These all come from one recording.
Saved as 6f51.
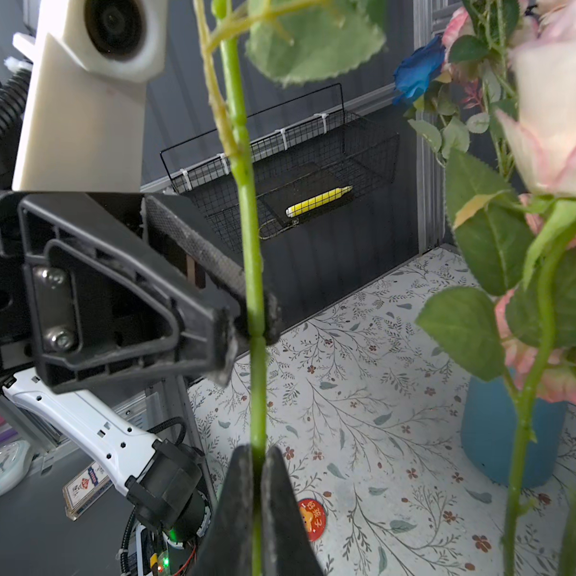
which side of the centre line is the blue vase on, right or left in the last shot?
right
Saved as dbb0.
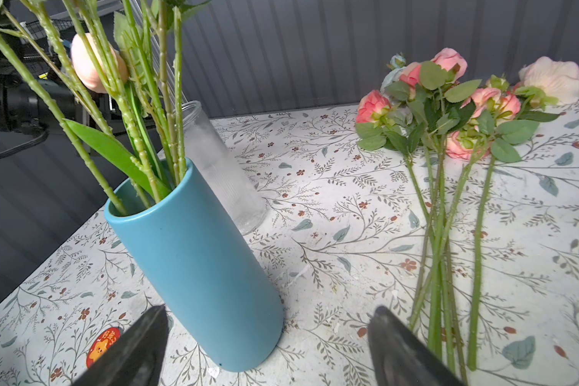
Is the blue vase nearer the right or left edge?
left
